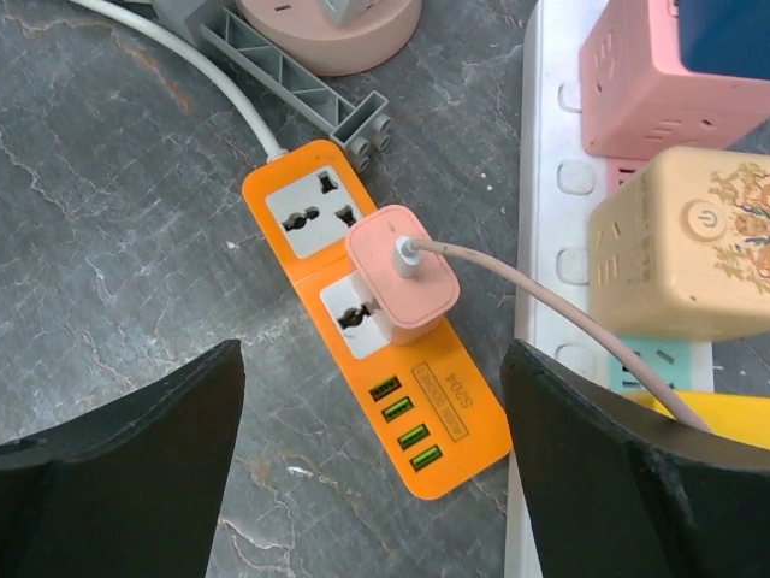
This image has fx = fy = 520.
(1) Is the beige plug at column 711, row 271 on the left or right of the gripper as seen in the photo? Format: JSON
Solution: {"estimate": "right"}
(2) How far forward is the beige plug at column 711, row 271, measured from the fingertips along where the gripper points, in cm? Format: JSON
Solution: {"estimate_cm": 2.5}
